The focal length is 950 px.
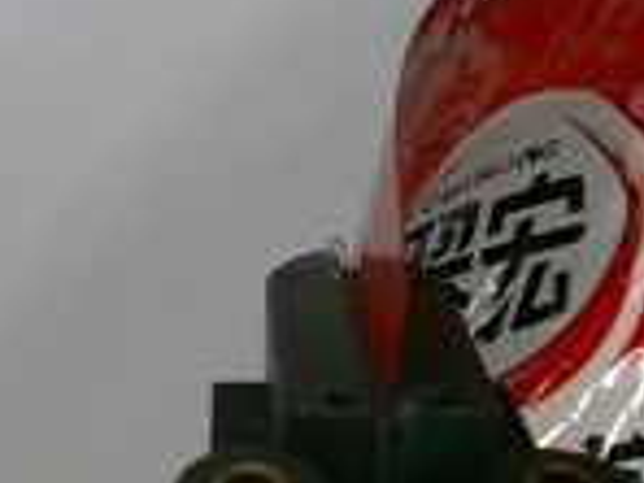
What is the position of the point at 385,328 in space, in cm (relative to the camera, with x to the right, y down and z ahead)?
(0.6, 0.9, 9.8)

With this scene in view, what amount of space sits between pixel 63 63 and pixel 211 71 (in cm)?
4.4

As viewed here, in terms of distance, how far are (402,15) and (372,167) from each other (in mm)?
51

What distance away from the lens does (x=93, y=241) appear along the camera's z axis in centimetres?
24.2

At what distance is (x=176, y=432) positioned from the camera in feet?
0.71

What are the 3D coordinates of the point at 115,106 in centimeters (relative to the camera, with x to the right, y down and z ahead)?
(-5.8, -3.8, 26.2)

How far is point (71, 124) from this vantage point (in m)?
0.26

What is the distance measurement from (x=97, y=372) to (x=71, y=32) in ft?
0.35

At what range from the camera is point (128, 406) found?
0.724 feet

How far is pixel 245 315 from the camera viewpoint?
0.23 meters

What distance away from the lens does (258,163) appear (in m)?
0.25

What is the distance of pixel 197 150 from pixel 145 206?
2.1 cm

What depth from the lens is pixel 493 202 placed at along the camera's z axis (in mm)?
166

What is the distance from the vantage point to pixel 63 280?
23.7 cm

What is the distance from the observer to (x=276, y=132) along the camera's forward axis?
0.26 metres

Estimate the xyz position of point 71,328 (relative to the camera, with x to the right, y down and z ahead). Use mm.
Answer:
(-63, 22, 231)
